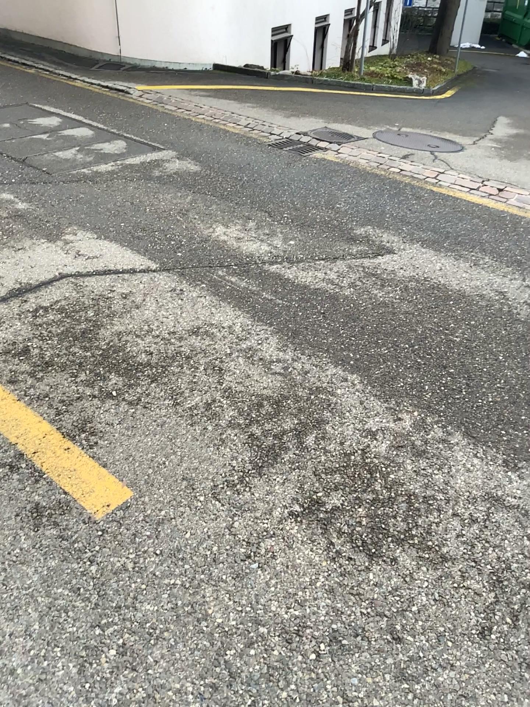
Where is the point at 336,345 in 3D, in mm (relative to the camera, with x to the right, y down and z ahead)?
(360, -3, 2895)

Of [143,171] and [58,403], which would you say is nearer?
[58,403]

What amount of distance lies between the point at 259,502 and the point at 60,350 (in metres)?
1.25

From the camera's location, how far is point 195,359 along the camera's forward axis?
2.71 meters

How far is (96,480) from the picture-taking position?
206 cm

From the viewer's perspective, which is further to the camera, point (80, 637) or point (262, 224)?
point (262, 224)

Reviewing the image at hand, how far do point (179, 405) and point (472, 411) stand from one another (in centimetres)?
125

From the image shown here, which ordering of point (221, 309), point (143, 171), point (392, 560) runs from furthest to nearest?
point (143, 171), point (221, 309), point (392, 560)

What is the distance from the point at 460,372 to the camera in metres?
2.77

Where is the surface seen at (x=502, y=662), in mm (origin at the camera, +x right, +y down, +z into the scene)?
(660, 876, 1623)

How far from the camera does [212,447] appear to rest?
2.26 metres

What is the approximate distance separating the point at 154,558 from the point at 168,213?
2883mm

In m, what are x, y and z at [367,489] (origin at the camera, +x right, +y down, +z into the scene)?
(0.37, 0.52, 2.12)

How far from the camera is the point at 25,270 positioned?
3.32 m

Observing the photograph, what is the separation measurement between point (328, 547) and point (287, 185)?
11.8ft

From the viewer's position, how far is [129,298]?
3146mm

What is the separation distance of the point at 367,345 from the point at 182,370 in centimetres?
93

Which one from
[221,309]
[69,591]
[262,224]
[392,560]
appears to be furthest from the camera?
[262,224]

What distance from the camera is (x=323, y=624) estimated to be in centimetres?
168

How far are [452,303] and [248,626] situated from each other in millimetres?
2278

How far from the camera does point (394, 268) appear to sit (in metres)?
3.69

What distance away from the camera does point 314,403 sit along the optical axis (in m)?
2.51

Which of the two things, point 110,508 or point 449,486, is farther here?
point 449,486
